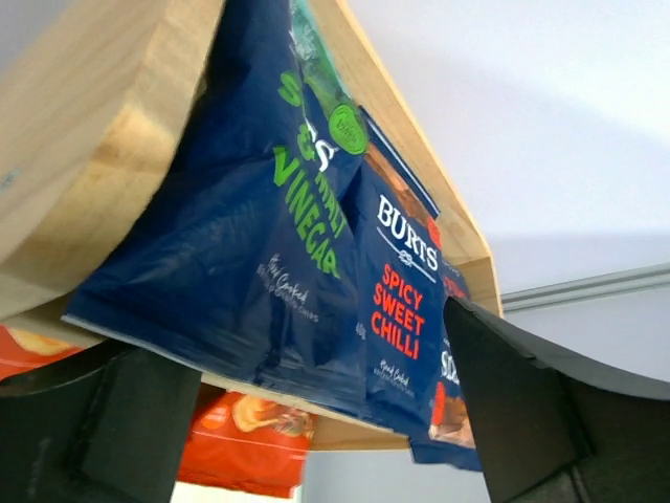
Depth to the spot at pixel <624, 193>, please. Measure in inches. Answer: approx. 20.5 in
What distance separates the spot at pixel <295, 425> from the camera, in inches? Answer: approx. 16.5 in
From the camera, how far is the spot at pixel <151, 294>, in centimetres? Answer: approx. 10.0 cm
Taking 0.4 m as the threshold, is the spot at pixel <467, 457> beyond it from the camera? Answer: no
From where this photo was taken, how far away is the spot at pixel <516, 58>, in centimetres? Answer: approx. 37.5 cm
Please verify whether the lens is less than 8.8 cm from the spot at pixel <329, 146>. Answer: no
